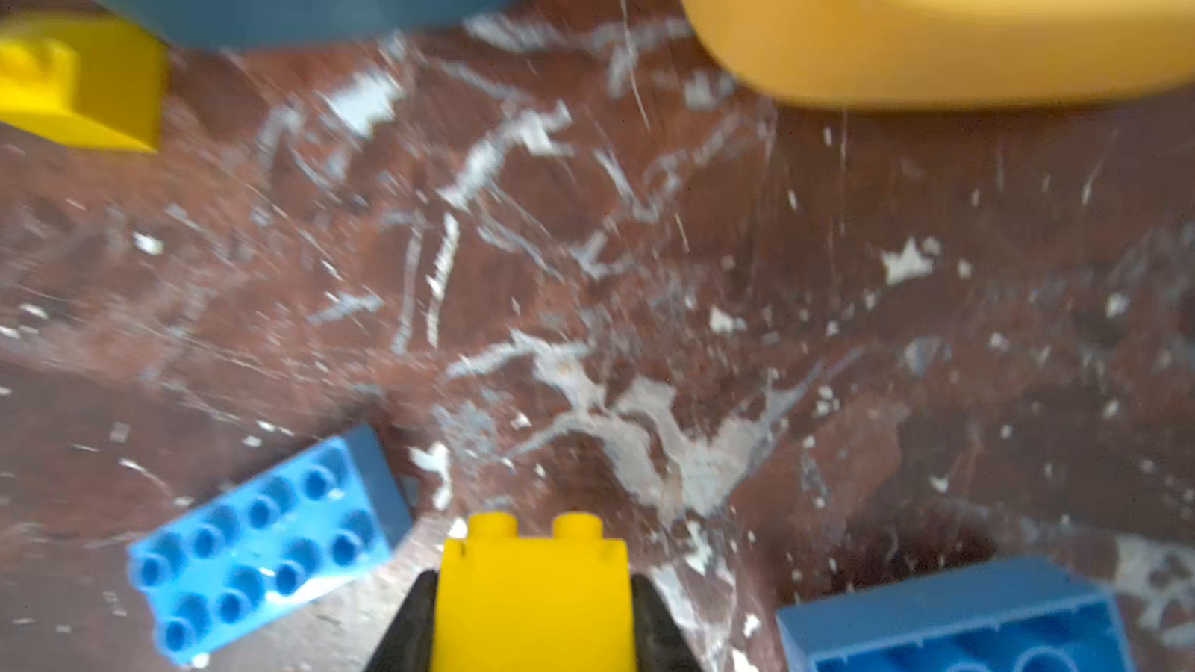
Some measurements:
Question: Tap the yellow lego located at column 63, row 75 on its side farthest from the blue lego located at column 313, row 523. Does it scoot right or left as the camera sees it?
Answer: right

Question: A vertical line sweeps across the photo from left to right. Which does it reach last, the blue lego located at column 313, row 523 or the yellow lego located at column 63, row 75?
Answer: the blue lego

